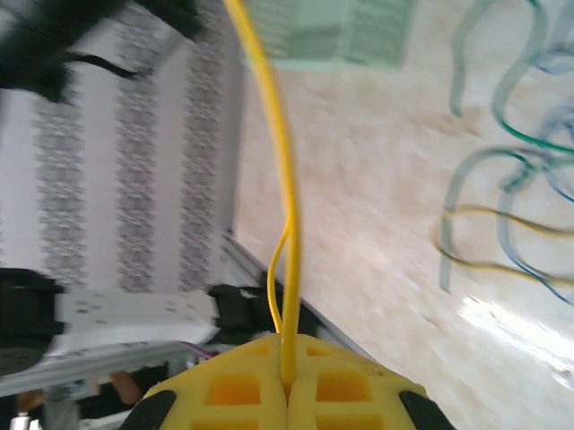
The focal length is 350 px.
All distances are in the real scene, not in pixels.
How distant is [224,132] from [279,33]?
30.5 centimetres

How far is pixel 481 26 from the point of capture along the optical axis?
29.5 centimetres

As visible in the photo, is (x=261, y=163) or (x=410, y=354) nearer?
(x=410, y=354)

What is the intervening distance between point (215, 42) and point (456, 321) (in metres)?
0.694

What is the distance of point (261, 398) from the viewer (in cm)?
6.5

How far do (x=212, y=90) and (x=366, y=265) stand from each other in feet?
1.765

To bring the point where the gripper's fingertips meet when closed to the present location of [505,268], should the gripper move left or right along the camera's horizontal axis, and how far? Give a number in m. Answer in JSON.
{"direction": "right", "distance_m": 0.176}

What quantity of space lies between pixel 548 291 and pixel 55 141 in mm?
758

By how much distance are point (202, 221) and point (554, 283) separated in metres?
0.695

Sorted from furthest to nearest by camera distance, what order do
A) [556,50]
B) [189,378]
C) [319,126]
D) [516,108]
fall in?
1. [319,126]
2. [516,108]
3. [556,50]
4. [189,378]

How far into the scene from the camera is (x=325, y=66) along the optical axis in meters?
0.350

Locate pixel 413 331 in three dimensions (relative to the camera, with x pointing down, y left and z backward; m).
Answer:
(0.118, -0.131, -0.367)

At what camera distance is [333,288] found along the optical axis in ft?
1.595

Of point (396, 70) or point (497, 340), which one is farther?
point (396, 70)

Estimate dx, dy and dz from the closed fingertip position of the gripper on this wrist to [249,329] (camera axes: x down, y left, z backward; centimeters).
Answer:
(13.0, 5.7, -43.5)

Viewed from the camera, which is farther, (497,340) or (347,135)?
(347,135)

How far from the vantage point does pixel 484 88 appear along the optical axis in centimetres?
29.4

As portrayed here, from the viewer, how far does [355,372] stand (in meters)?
0.071

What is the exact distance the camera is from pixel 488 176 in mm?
294

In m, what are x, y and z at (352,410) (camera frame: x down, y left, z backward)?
(0.032, -0.011, -0.059)

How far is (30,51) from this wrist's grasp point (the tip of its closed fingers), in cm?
19.5

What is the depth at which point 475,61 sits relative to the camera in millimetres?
300

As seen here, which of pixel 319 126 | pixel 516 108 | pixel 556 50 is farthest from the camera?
pixel 319 126

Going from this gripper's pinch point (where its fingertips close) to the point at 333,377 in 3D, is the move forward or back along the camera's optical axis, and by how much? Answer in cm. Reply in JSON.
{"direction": "back", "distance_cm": 2.2}

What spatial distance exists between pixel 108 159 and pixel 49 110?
12.6 centimetres

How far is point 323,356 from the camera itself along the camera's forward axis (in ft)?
0.253

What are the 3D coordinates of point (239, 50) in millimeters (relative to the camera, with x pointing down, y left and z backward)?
(-367, 105, -764)
